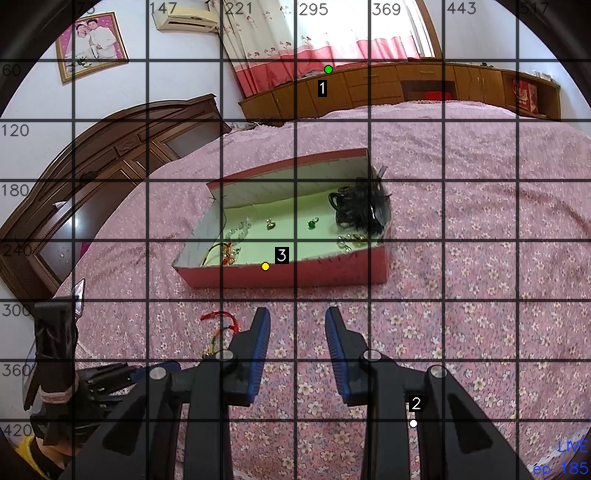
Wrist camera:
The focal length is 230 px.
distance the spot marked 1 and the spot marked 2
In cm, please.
Straight line: 263.3 centimeters.
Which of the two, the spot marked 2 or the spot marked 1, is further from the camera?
The spot marked 1 is the farther one.
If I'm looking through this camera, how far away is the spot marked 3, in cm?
Depth: 22.6 centimeters.
